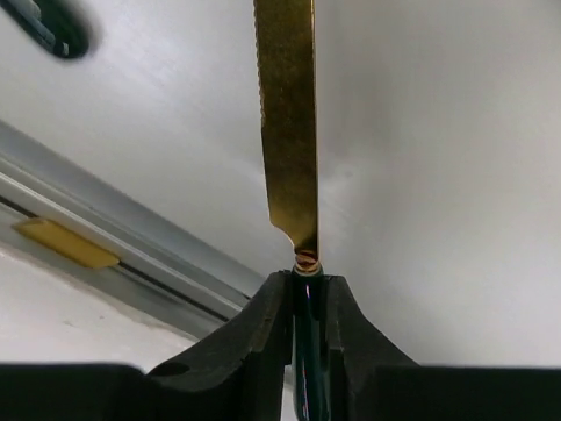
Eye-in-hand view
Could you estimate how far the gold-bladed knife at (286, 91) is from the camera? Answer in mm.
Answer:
Its depth is about 114 millimetres.
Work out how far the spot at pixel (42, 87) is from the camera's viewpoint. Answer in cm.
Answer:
Approximately 15.9 centimetres.
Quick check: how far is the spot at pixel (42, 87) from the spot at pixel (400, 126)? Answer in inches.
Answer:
Approximately 4.8 inches.
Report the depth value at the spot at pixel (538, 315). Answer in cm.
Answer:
The camera is 20.7 centimetres from the spot at pixel (538, 315).
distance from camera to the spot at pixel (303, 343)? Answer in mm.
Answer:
That's 136 millimetres.
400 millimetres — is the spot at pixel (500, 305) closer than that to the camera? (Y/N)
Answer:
Y
